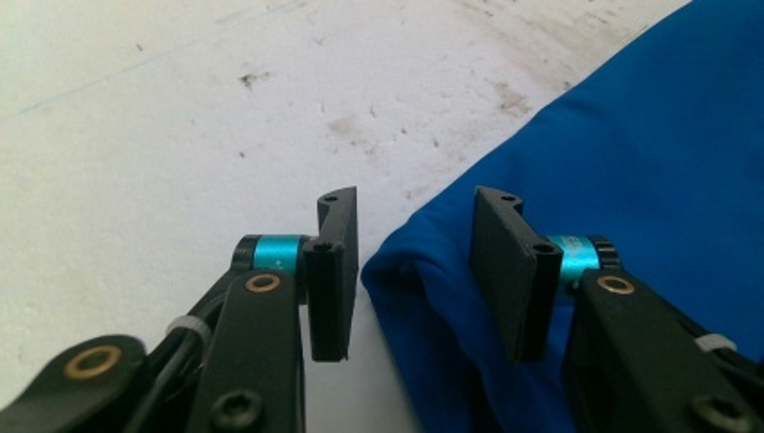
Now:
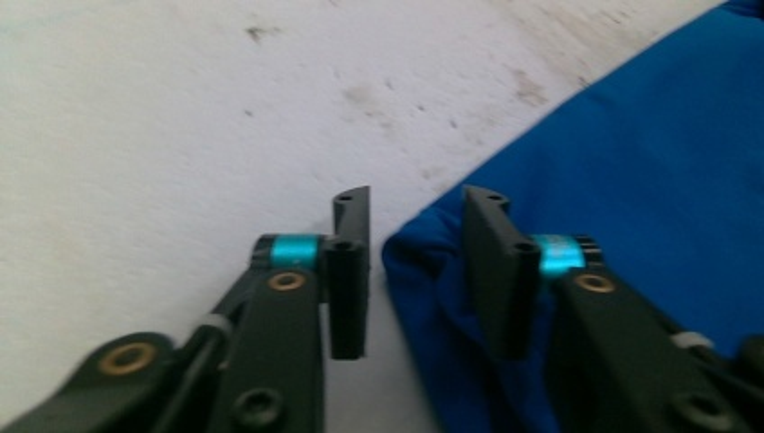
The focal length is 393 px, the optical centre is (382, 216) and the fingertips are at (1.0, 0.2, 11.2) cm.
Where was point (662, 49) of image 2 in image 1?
[648, 40]
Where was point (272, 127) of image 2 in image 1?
[264, 165]
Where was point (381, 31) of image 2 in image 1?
[364, 63]
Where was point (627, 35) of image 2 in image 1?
[615, 33]
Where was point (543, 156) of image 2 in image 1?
[530, 159]
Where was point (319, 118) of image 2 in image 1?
[307, 152]
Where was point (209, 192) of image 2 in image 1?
[207, 230]
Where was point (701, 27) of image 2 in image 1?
[692, 13]
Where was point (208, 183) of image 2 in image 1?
[206, 222]
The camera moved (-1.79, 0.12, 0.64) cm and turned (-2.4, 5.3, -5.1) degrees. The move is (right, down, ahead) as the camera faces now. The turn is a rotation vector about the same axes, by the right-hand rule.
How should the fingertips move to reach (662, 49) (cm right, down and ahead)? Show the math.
Match in image 1: (648, 40)
Lens distortion: small
Corrected for the turn = (648, 40) rotated by (2.4, -5.3, 5.1) degrees = (616, 53)
Disparity in x = 616 − 662 = -46 px
Pixels from centre = 616 − 382 = 234 px
Depth = (focal length × move right − pixels from centre × move ahead) ÷ disparity = (393 × (-1.79) − 234 × 0.64) ÷ (-46) = (-703.47 − 149.76) ÷ (-46) = -853.23 ÷ (-46) = 18.5 cm
Right of the camera ≈ 13.4 cm
Down from the camera ≈ -8.0 cm
From the fingertips = (right, down, depth) − fingertips = (13.4, -8.0, 18.5) − (1.0, 0.2, 11.2) = (12.4, -8.2, 7.3) cm
Between the fingers? no
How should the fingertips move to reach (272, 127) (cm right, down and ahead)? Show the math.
Match in image 1: (264, 165)
Lens distortion: small
Corrected for the turn = (264, 165) rotated by (2.4, -5.3, 5.1) degrees = (228, 134)
Disparity in x = 228 − 272 = -44 px
Pixels from centre = 228 − 382 = -154 px
Depth = (focal length × move right − pixels from centre × move ahead) ÷ disparity = (393 × (-1.79) − (-154) × 0.64) ÷ (-44) = (-703.47 − (-98.56)) ÷ (-44) = -604.91 ÷ (-44) = 13.7 cm
Right of the camera = (x − centre x) × depth ÷ focal length = (272 − 382) × 13.7 ÷ 393 = -3.8 cm
Down from the camera = (y − centre y) × depth ÷ focal length = (127 − 216) × 13.7 ÷ 393 = -3.1 cm
From the fingertips = (right, down, depth) − fingertips = (-3.8, -3.1, 13.7) − (1.0, 0.2, 11.2) = (-4.8, -3.3, 2.5) cm
Between the fingers? no
